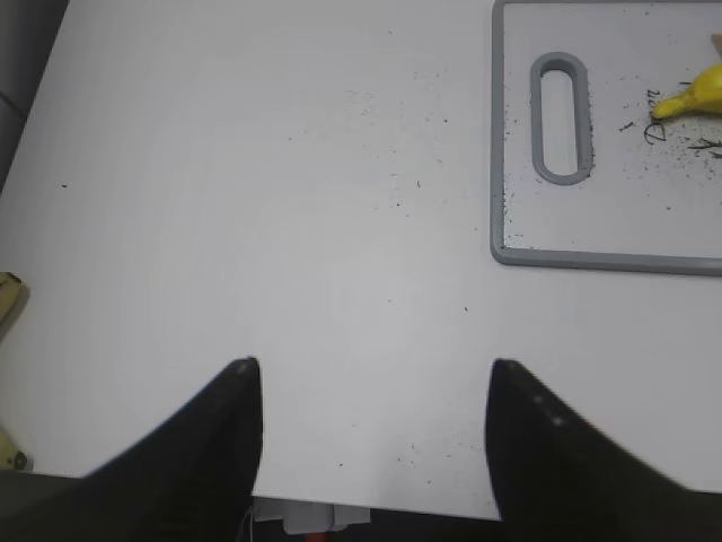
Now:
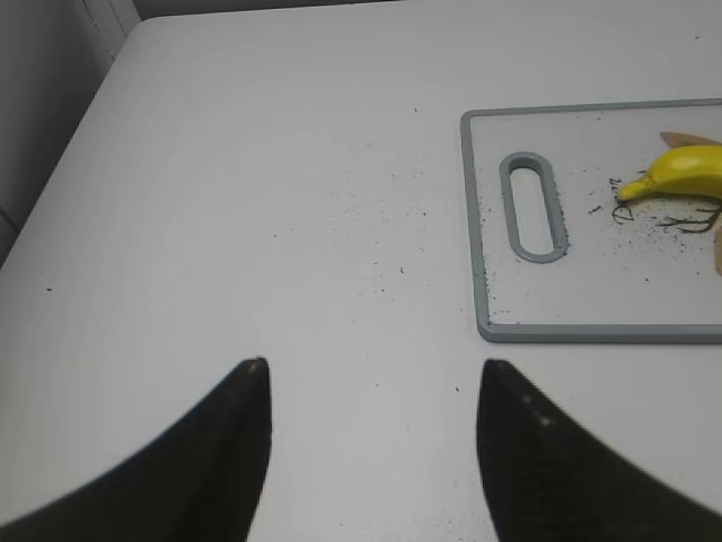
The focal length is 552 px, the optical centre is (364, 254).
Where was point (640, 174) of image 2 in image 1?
[681, 86]
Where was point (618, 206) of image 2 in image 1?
[652, 123]
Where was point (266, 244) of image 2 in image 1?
[280, 148]
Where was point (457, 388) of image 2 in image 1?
[466, 308]
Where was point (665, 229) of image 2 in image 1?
[696, 153]
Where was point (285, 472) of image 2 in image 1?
[302, 379]
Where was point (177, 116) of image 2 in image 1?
out of view
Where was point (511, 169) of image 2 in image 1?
[543, 72]
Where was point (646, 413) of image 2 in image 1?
[645, 343]
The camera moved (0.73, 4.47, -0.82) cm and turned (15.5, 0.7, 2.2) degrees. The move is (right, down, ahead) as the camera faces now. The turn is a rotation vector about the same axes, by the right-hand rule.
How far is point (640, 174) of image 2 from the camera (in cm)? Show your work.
Same point in image 1: (681, 86)
Lens distortion: small
Without the rotation = (681, 86) rotated by (-15.5, -0.7, -2.2) degrees = (654, 230)
Parallax in y = 230 - 174 = 56 px
Pixels from centre = 230 - 254 = -24 px
Depth = (focal length * move down - pixels from centre * move ahead) / parallax = (552 * 4.47 - (-24) * (-0.82)) / 56 = (2467.44 - 19.68) / 56 = 2447.76 / 56 = 43.7 cm
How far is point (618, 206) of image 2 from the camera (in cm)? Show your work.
Same point in image 1: (652, 123)
Lens distortion: small
Without the rotation = (652, 123) rotated by (-15.5, -0.7, -2.2) degrees = (633, 265)
Parallax in y = 265 - 206 = 59 px
Pixels from centre = 265 - 254 = 11 px
Depth = (focal length * move down - pixels from centre * move ahead) / parallax = (552 * 4.47 - 11 * (-0.82)) / 59 = (2467.44 - (-9.02)) / 59 = 2476.46 / 59 = 42.0 cm
